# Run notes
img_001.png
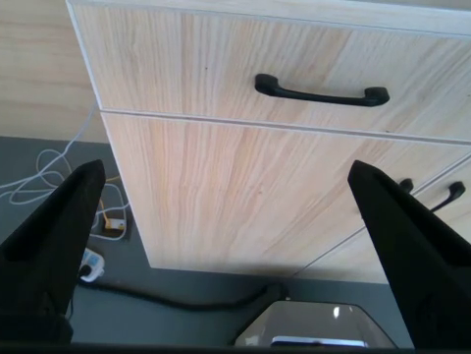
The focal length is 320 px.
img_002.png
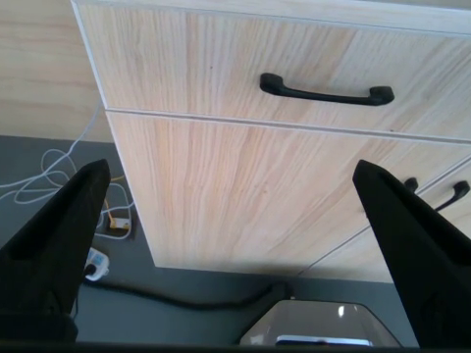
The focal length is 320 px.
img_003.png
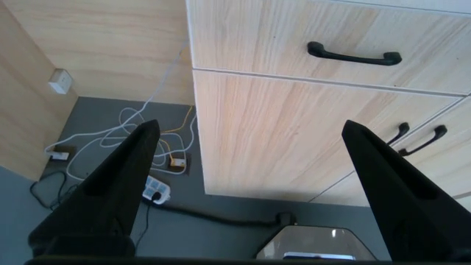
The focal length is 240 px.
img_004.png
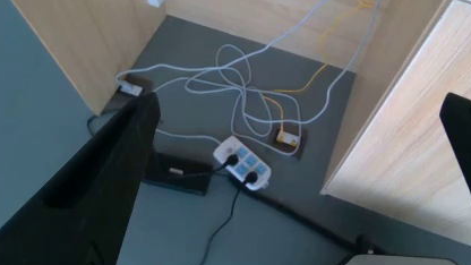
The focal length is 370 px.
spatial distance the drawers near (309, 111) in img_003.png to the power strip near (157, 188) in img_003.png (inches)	29.9
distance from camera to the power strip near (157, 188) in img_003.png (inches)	39.1
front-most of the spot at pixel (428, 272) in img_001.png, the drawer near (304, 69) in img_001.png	spot at pixel (428, 272) in img_001.png
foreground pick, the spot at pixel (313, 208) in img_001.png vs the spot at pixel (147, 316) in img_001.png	spot at pixel (313, 208) in img_001.png
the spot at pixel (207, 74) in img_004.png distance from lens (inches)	46.4
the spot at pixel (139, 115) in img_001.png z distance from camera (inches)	13.3
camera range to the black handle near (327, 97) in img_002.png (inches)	11.8
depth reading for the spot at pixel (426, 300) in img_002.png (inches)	3.7
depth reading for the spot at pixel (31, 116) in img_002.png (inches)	39.9
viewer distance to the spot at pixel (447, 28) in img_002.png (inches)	10.2
